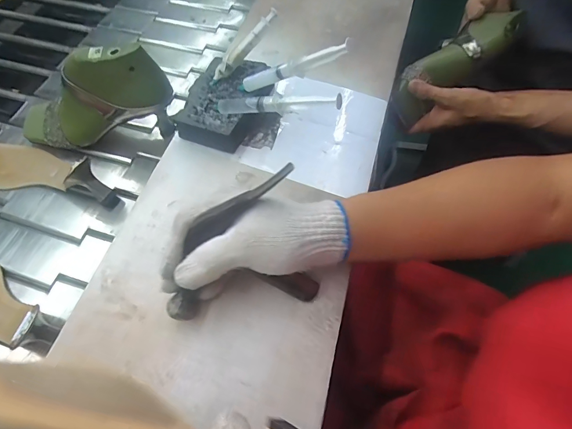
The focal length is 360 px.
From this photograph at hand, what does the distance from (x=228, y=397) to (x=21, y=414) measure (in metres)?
0.206

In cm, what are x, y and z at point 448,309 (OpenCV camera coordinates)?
(19.1, 11.3, 43.0)

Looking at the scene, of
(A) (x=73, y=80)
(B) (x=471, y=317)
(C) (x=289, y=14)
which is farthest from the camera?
(C) (x=289, y=14)

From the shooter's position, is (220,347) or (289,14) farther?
(289,14)

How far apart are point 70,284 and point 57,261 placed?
0.039 meters

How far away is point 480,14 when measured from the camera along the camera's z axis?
579 millimetres

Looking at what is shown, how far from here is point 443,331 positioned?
401 millimetres

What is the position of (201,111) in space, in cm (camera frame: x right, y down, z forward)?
(-10.3, -12.5, 43.7)

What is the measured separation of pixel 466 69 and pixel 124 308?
0.581 meters

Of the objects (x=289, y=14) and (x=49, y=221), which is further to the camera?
(x=289, y=14)

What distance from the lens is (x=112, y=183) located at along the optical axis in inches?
23.46

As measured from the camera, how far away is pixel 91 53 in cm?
43.1

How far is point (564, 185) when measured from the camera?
336mm

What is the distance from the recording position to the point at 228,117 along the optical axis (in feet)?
1.417

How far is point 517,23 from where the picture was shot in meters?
0.553

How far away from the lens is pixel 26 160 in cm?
49.8

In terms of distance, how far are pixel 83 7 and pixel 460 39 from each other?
2.289 feet

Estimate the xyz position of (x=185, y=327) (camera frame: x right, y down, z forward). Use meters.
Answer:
(-0.096, 0.107, 0.337)

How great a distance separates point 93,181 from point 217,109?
7.14 inches

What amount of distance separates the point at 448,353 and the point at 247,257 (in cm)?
25.8

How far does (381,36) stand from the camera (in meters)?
0.586

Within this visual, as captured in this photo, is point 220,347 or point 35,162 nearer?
point 220,347

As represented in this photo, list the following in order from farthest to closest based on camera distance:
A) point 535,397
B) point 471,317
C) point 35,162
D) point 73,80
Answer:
1. point 35,162
2. point 73,80
3. point 471,317
4. point 535,397
